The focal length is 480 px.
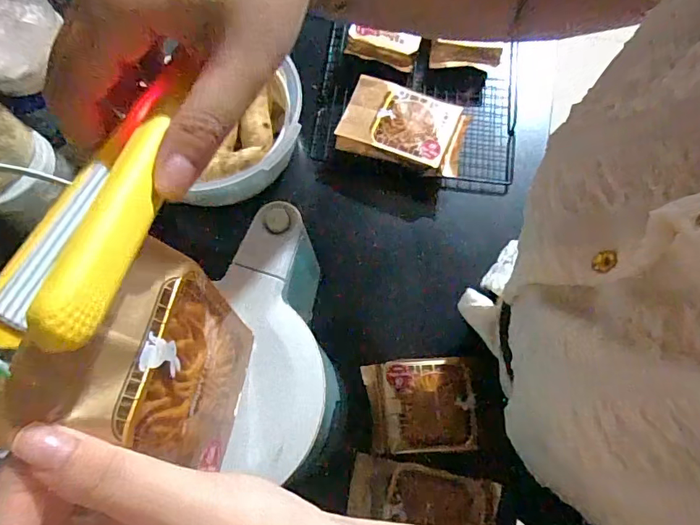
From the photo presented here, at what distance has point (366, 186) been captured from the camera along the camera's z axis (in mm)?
604

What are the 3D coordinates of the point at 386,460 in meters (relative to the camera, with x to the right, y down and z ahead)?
(0.035, 0.193, 0.470)

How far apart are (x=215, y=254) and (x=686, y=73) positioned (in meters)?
0.48

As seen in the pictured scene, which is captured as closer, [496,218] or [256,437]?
[256,437]

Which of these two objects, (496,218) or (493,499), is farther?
(496,218)

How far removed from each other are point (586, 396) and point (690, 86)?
141 mm

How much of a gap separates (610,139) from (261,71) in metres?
0.17

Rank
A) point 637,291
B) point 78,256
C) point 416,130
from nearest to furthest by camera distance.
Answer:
point 78,256
point 637,291
point 416,130

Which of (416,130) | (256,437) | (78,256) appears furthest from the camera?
(416,130)

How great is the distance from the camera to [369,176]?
0.61 metres

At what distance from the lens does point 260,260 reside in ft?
0.97

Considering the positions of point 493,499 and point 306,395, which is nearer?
point 306,395

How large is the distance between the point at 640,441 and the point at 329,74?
506 millimetres

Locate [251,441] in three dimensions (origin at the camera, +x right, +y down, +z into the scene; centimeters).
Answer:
(-5.4, 9.8, 26.0)

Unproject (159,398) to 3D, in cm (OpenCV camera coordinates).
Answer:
(-7.7, 5.5, 19.2)

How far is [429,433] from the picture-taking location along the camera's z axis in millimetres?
471

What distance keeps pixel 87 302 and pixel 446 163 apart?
0.47 meters

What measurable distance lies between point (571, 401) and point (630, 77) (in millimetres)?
157

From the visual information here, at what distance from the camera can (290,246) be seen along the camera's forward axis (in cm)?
29.9

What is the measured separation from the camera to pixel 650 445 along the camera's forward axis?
20.2 centimetres

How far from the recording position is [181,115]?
173 millimetres

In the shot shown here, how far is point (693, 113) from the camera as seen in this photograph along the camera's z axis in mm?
205

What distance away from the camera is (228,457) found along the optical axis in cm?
25.4
